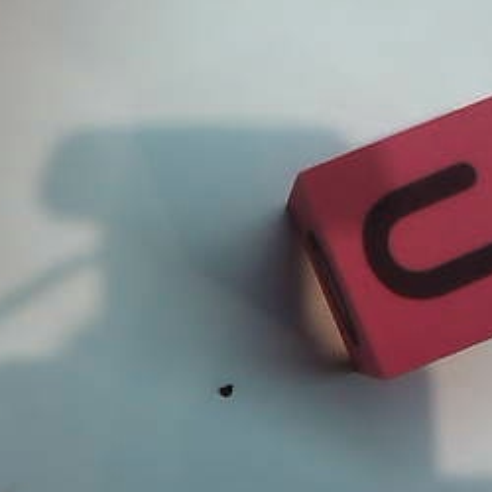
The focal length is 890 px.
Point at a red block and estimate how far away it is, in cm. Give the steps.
Position in the image: (437, 248)
Endpoints: (392, 137), (476, 340)
Apparent size = √((476 − 392)² + (340 − 137)²) = 220 px
Real size ≈ 4.8 cm
Depth = focal length × real size ÷ apparent size = 890 × 4.8 ÷ 220 = 19.4 cm
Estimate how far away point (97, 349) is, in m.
0.240
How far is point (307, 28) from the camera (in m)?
0.256
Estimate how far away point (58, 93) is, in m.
0.251
